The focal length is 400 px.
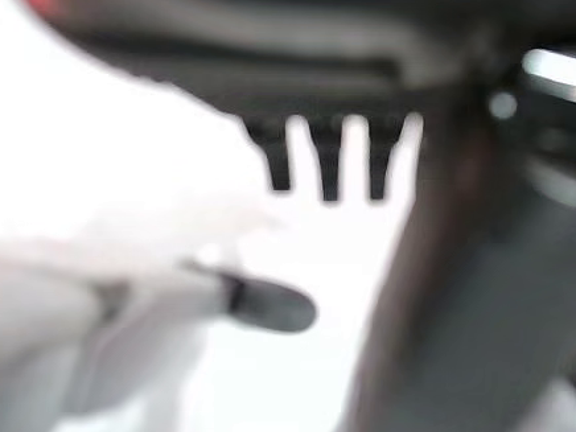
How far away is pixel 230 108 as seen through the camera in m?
0.077

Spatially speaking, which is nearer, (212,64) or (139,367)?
(212,64)

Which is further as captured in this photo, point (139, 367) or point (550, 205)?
point (139, 367)

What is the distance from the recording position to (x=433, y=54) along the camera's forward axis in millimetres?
51

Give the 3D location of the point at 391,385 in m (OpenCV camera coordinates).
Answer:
(0.025, 0.041, 0.092)

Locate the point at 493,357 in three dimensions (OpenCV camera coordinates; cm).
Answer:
(4.0, 2.8, 7.1)

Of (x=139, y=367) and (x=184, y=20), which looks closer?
(x=184, y=20)

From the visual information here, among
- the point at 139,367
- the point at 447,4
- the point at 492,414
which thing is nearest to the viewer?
the point at 447,4

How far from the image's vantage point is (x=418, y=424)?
9.6 cm

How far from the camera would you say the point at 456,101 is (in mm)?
59

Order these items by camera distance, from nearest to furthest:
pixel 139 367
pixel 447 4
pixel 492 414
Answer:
pixel 447 4 → pixel 492 414 → pixel 139 367

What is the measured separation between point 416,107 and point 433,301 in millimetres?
36

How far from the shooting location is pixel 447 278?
0.067 meters

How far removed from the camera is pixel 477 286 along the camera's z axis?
0.063 metres

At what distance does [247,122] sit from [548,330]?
0.234 feet

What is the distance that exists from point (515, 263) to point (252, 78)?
1.97 inches

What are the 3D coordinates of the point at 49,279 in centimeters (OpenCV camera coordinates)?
(-11.5, 3.2, 22.0)

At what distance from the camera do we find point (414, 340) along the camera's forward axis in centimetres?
8.0

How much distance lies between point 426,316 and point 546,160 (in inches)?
1.52

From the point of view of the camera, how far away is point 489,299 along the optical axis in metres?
0.063

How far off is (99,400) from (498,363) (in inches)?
7.95

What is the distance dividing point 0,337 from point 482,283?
0.528 feet

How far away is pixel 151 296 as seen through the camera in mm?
285
